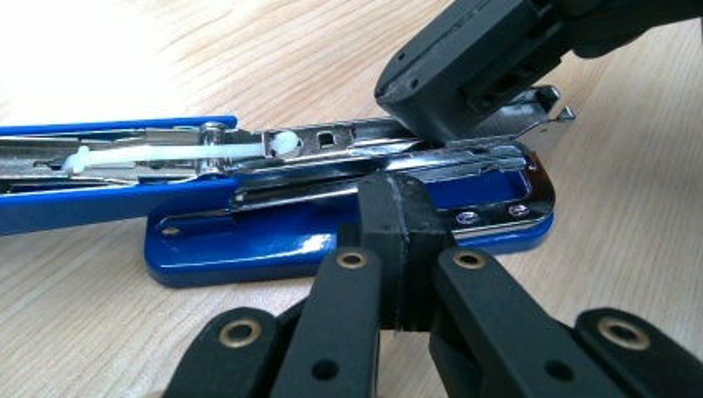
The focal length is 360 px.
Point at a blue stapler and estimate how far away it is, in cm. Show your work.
Pixel: (242, 194)
Opposite edges: (283, 129), (294, 276)
Apparent size = √((294 − 283)² + (276 − 129)²) = 147 px
Physical size ≈ 4.4 cm
Depth = focal length × physical size ÷ apparent size = 360 × 4.4 ÷ 147 = 10.8 cm
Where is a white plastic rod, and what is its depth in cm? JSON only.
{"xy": [87, 158], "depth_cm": 9.1}
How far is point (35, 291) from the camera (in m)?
0.104
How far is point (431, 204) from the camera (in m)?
0.072
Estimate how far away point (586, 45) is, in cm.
7.9
